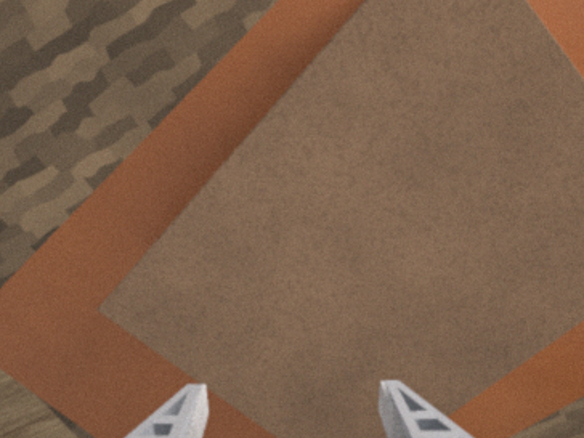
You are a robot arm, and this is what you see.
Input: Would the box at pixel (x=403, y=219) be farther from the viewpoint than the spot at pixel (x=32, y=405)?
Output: No.
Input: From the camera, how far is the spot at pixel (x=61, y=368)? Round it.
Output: 30 centimetres.
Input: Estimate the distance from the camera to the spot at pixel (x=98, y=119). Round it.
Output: 25 centimetres.
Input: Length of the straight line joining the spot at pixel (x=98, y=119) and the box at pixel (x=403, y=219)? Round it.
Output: 20 centimetres.
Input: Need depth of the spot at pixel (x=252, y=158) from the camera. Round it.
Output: 17 centimetres.
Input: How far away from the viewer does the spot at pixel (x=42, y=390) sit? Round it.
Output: 31 centimetres.
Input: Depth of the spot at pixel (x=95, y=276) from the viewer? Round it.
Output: 28 centimetres.
